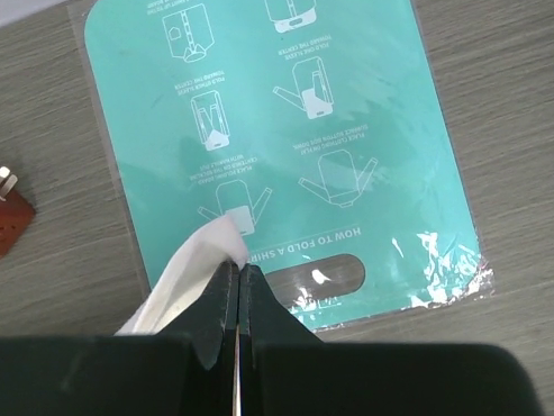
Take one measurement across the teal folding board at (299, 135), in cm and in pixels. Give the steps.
Real size ≈ 24.9 cm
Edge pixels: (123, 184), (437, 97)
Size in the image = √((437 - 123)² + (184 - 97)²) = 326 px
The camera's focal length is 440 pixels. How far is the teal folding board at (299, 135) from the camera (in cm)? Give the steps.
Depth = focal length × real size / size in the image = 440 × 24.9 / 326 = 33.6 cm
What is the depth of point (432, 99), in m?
0.319
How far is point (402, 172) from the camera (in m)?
0.324
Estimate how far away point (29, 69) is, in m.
0.365
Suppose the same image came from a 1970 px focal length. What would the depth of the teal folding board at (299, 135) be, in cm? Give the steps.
Depth = focal length × real size / size in the image = 1970 × 24.9 / 326 = 150.5 cm
